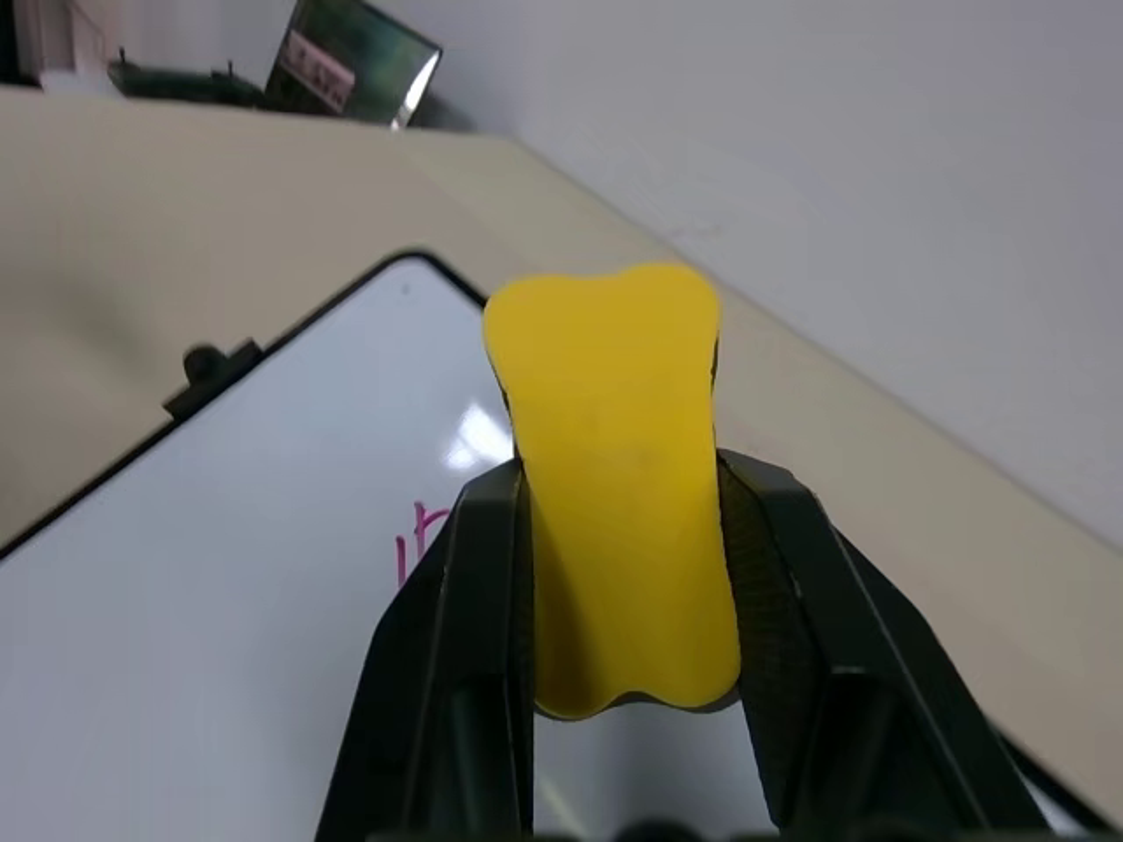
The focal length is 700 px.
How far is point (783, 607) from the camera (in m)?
0.069
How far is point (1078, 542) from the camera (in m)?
0.440
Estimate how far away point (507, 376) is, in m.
0.101
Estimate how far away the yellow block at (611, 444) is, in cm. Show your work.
Physical size ≈ 5.7 cm
Endpoints: (598, 280), (631, 689)
Size in the image = sqrt((631 - 598)^2 + (689 - 280)^2) = 410 px
Depth = focal length * physical size / size in the image = 700 * 5.7 / 410 = 9.7 cm
